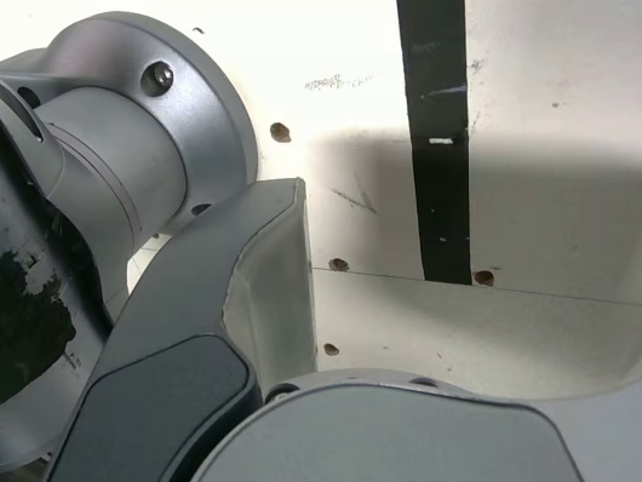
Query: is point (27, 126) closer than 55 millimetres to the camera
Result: nope
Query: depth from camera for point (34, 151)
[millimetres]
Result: 128 millimetres.
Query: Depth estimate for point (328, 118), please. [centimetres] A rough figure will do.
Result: The camera is 18 centimetres from point (328, 118).
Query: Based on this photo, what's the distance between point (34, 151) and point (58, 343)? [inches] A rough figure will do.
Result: Straight line: 2 inches.
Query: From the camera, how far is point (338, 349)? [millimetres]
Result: Close to 267 millimetres.
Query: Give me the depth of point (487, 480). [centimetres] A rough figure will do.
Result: It's about 5 centimetres away.
